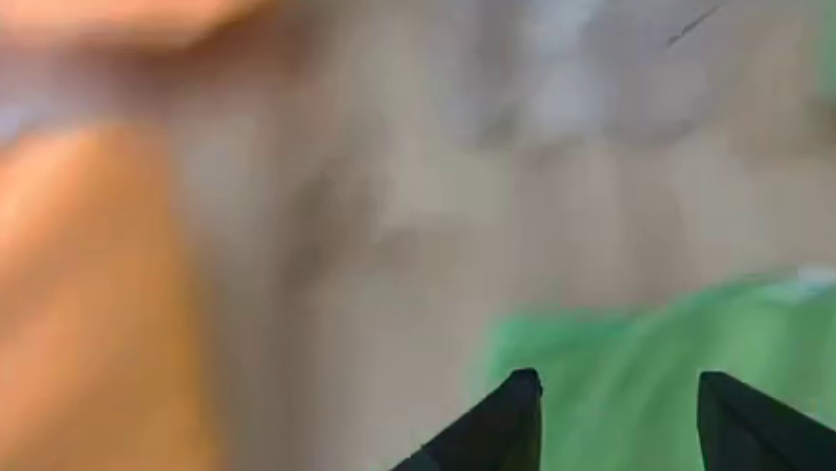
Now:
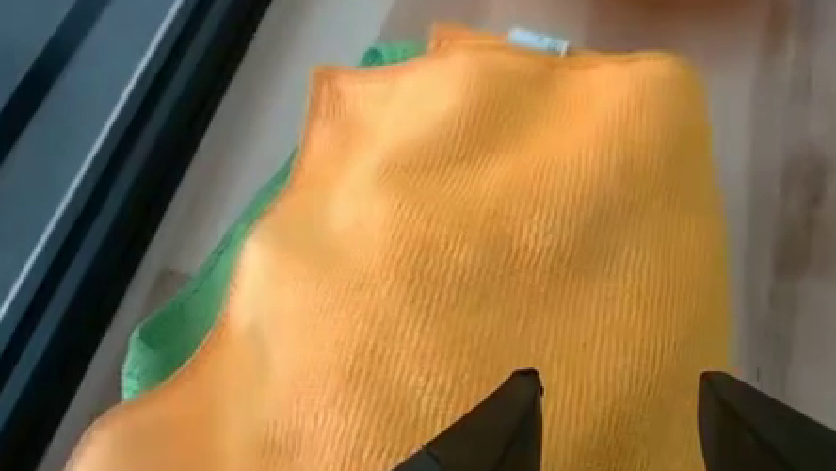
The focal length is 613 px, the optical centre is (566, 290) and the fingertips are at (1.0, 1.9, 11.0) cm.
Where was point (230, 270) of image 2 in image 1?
out of view
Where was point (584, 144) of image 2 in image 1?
[0, 226]
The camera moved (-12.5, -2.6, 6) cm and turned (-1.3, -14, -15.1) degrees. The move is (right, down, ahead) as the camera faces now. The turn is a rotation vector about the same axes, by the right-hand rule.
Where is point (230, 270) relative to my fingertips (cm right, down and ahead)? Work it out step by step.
Same point in image 1: out of view, so can't triangulate
Estimated depth ~ 21.6 cm
Right of the camera = (x - centre x) * depth / focal length = (230 - 566) * 21.6 / 613 = -11.8 cm
Down from the camera = (y - centre y) * depth / focal length = (270 - 290) * 21.6 / 613 = -0.7 cm
From the fingertips = (right, down, depth) - fingertips = (-11.8, -0.7, 21.6) - (1.0, 1.9, 11.0) = (-12.8, -2.6, 10.6) cm
If I closed now, would that point be between the fingertips? no
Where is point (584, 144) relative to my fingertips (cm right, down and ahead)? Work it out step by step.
Same point in image 1: (0, 226)
Lens distortion: small
With the camera's turn undone = (0, 226) rotated by (1.3, 14, 15.1) degrees = (257, 118)
Disparity in x = 257 - 584 = -327 px
Pixels from centre = 257 - 566 = -309 px
Depth = (focal length * move right - pixels from centre * move ahead) / disparity = (613 * (-12.5) - (-309) * 6) / (-327) = (-7662.5 - (-1854)) / (-327) = -5808.5 / (-327) = 17.8 cm
Right of the camera = (x - centre x) * depth / focal length = (584 - 566) * 17.8 / 613 = 0.5 cm
Down from the camera = (y - centre y) * depth / focal length = (144 - 290) * 17.8 / 613 = -4.2 cm
From the fingertips = (right, down, depth) - fingertips = (0.5, -4.2, 17.8) - (1.0, 1.9, 11.0) = (-0.5, -6.1, 6.8) cm
If I closed now, would that point be between the fingertips? no
